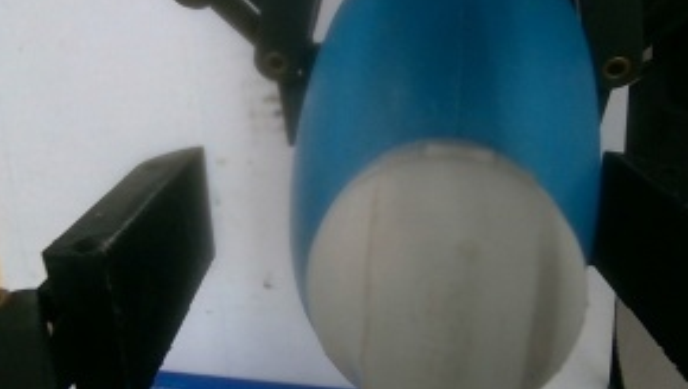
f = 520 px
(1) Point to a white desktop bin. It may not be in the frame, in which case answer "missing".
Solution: missing
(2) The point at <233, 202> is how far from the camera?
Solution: 39.9 centimetres
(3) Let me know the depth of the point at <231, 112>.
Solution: 38.2 centimetres
